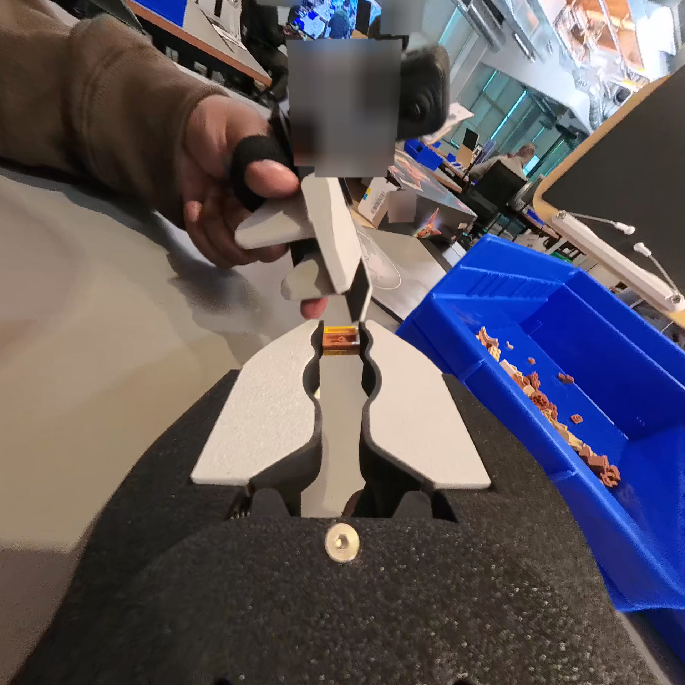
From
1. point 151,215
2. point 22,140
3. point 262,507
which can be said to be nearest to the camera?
point 262,507

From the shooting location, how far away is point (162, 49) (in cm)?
162.1

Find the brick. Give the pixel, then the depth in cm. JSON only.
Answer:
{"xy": [340, 341], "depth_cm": 12.3}

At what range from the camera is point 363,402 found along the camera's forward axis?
0.222 m

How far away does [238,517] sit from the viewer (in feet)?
0.202

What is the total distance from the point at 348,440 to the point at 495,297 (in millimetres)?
211

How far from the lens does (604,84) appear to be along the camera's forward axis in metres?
4.510

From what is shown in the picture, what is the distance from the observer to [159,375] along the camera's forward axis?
0.161 m

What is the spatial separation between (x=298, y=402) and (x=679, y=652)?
0.338 metres

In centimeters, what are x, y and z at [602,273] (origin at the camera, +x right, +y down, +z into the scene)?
(317.4, -84.3, 351.0)

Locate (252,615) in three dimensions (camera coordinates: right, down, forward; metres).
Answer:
(-0.013, 0.040, 0.042)

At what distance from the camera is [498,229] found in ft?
14.197

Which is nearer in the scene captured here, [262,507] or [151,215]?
[262,507]

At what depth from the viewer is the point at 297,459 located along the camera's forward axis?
68mm

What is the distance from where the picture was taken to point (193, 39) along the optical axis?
1.257m

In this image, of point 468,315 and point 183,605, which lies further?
point 468,315

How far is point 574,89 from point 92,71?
7.561 metres

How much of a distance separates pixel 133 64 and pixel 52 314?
0.523 feet
